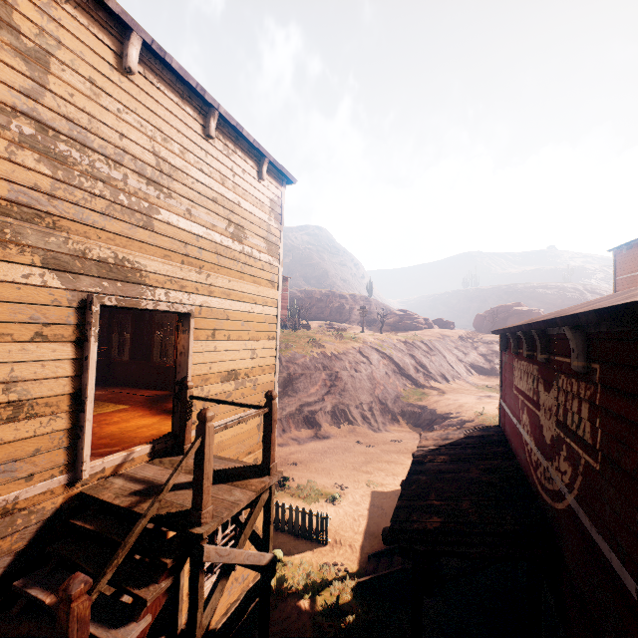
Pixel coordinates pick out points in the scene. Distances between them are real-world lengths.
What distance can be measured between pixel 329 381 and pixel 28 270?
2291 centimetres

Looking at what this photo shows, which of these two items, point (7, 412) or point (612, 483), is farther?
point (7, 412)

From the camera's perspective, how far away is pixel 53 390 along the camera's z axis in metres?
3.79

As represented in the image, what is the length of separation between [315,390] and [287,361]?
10.4 feet

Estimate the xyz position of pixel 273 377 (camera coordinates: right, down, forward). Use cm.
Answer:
(-119, 153, 836)

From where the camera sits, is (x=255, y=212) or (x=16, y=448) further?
(x=255, y=212)

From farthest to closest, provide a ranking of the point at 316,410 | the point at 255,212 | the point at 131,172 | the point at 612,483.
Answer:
the point at 316,410, the point at 255,212, the point at 131,172, the point at 612,483

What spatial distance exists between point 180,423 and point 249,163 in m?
5.68

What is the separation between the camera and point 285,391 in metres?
23.4

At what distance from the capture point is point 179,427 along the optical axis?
5270 mm

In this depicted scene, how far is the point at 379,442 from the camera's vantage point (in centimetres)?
2059

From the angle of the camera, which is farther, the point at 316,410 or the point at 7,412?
the point at 316,410

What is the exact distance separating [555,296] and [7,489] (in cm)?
8214

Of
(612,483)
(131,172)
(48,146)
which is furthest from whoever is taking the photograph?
(131,172)

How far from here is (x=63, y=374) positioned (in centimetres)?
388

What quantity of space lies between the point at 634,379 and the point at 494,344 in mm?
45754

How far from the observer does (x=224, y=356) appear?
21.6 ft

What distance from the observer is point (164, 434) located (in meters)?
5.81

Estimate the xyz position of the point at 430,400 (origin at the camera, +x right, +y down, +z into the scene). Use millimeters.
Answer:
(9081, 6638, 26062)

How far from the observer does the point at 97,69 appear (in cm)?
420

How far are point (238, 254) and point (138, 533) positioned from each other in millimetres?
5360

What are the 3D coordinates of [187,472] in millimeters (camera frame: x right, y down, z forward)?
(-1888, 2204, 4594)

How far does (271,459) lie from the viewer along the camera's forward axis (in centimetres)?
460
